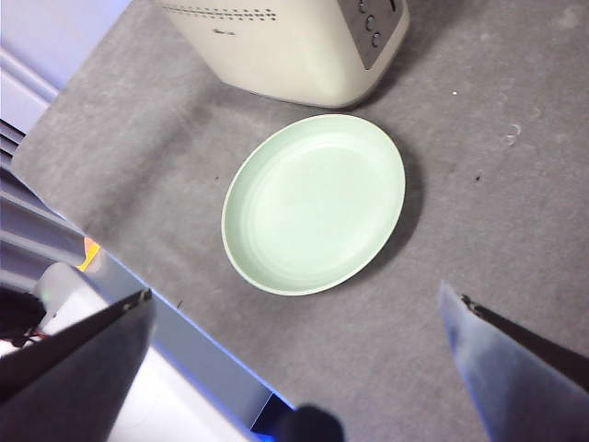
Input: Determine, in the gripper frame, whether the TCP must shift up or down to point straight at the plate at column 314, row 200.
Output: down
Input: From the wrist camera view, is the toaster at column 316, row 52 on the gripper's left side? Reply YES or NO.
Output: NO
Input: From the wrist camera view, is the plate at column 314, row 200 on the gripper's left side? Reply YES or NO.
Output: NO
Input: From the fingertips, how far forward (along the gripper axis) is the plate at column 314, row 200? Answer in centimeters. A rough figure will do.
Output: 30 cm
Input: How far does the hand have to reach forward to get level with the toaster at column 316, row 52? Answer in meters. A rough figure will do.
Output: 0.30 m
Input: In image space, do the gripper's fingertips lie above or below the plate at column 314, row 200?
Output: below
